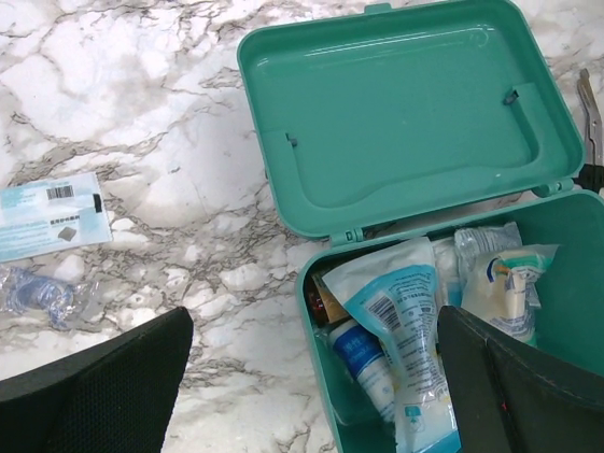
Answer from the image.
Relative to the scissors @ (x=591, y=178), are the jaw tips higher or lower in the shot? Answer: Lower.
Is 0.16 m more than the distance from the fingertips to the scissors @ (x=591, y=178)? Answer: No.
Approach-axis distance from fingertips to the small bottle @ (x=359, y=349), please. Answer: Approximately 0.081 m.
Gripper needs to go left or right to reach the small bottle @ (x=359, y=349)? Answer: Right.
